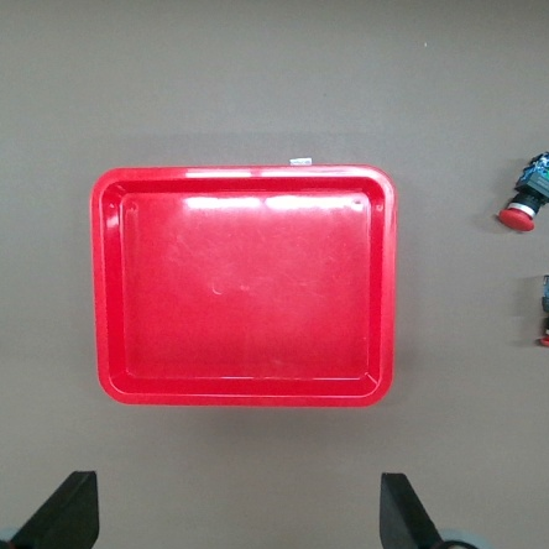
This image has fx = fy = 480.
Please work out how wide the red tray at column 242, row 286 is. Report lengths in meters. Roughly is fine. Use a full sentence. Width-wise, the red tray at column 242, row 286 comes in at 0.33 m.
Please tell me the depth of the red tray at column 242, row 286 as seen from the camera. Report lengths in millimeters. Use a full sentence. The range from the camera to the red tray at column 242, row 286 is 569 mm.
